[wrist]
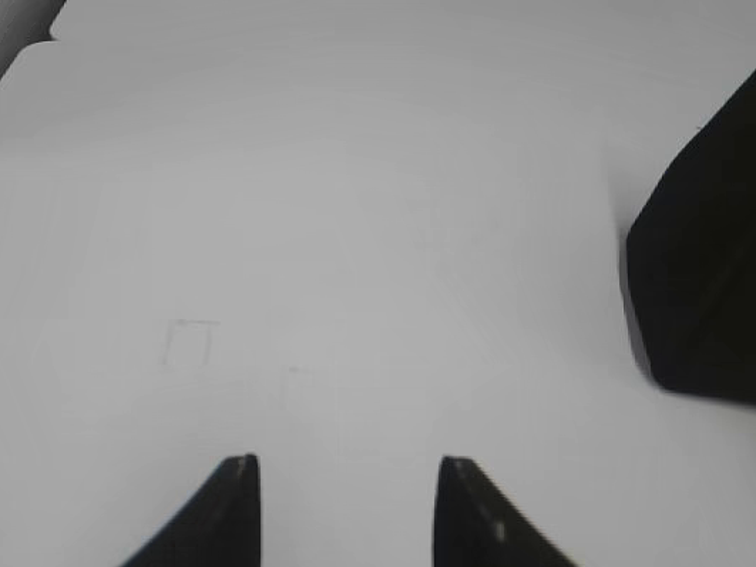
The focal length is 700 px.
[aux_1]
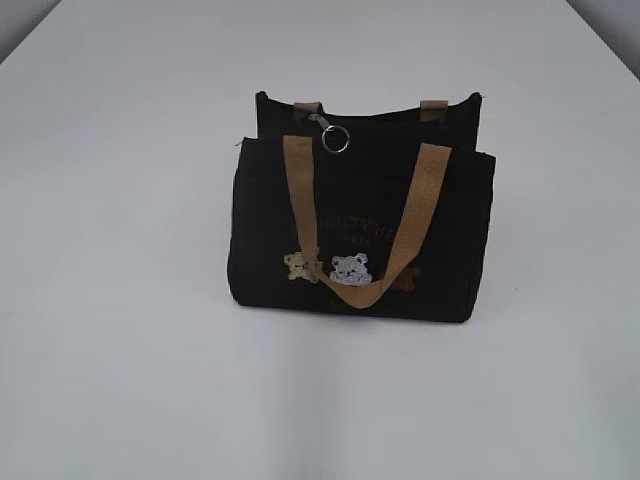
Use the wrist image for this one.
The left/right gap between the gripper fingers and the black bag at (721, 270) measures one hundred sixty-six millimetres to the right.
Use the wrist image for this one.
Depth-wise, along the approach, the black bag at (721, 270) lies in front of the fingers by two hundred one millimetres.
